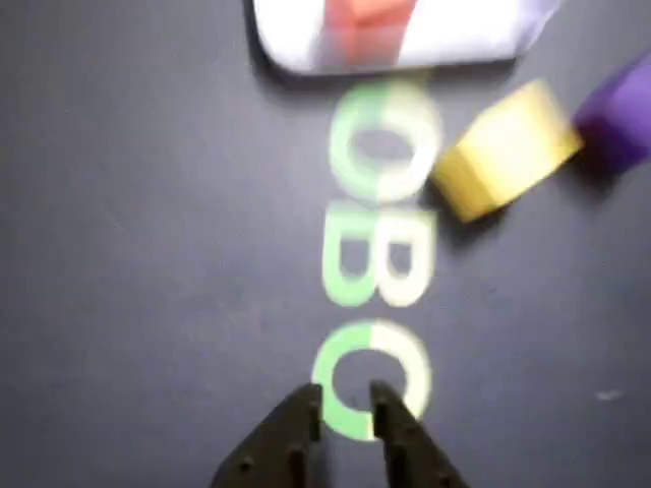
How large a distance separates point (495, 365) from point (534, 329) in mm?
22

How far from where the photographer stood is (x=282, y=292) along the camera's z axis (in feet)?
0.456

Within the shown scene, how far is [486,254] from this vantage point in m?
0.146

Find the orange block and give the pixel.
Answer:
[366,28]

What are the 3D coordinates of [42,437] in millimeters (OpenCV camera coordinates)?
(-106, 71, 130)

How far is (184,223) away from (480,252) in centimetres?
12.0

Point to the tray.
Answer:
(458,35)

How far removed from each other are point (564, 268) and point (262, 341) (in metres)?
0.129

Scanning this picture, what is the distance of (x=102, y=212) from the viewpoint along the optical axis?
0.136m

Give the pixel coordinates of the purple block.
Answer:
(620, 113)

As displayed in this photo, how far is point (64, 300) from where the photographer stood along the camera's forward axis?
0.133m

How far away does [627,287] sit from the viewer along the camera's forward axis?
0.150 meters

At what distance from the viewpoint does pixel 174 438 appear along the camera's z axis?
0.133 meters

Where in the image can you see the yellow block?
[508, 151]

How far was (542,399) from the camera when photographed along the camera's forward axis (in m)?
0.144

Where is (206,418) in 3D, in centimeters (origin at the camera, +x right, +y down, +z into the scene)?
(-4.4, 6.4, 13.5)

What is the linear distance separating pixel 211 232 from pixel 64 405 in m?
0.084

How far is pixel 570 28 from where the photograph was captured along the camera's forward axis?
0.522ft
